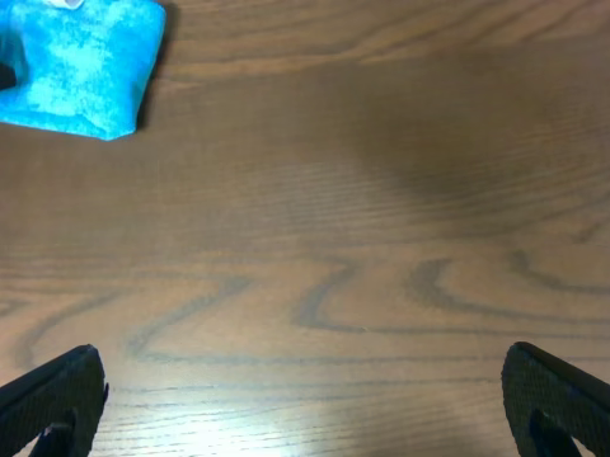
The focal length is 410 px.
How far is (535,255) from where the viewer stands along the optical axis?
32.2 centimetres

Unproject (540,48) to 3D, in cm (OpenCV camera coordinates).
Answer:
(20.2, -15.4, 35.4)

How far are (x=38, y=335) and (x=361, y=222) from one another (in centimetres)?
28.2

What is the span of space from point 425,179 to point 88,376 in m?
0.297

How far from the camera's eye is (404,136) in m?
0.347

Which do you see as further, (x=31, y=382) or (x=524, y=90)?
(x=524, y=90)

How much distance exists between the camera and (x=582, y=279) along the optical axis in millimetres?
316

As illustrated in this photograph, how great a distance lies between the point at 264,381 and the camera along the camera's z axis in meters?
0.316

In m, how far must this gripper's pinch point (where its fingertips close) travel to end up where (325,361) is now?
0.232

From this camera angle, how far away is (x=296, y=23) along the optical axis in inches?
14.74

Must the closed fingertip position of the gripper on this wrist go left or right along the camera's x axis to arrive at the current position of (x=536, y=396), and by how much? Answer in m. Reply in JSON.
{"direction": "right", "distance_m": 0.047}

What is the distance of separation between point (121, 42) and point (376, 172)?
0.242m

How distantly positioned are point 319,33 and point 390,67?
72 millimetres

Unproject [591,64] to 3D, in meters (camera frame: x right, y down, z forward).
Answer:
(0.241, -0.139, 0.349)

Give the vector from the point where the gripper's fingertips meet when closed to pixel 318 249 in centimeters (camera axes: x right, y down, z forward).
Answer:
(1.3, -1.8, 23.8)

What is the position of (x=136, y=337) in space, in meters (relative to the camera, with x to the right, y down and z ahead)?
(-0.136, 0.088, 0.328)

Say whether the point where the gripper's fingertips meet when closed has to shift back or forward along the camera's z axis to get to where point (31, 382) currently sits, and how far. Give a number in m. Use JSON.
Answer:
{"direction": "back", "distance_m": 0.020}

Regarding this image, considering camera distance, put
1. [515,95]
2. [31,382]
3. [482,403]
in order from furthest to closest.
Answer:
[515,95]
[482,403]
[31,382]

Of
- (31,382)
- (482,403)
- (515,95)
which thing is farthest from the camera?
(515,95)

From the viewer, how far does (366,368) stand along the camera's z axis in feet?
1.027

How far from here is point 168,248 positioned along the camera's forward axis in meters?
0.341

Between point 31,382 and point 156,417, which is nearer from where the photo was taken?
point 31,382

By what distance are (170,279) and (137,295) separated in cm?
3.0

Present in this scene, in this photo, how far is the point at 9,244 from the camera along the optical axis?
351 millimetres

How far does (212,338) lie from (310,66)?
0.810ft

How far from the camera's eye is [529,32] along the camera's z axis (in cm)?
35.8

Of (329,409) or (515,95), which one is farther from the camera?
(515,95)
